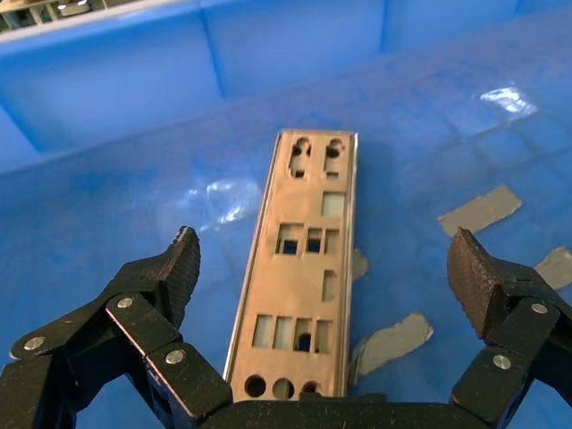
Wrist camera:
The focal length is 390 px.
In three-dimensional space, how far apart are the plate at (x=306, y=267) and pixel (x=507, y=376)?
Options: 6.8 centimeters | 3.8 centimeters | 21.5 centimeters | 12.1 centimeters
12.1 centimeters
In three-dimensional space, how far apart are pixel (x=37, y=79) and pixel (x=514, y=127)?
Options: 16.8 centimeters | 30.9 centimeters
30.9 centimeters
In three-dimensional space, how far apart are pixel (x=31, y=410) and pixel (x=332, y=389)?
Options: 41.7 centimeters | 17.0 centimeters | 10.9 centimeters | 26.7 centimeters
10.9 centimeters
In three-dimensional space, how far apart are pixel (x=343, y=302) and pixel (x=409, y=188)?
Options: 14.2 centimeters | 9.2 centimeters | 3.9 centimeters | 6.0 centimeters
9.2 centimeters
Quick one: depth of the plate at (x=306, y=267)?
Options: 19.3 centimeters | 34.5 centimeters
19.3 centimeters
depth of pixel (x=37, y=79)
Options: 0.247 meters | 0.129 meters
0.247 meters
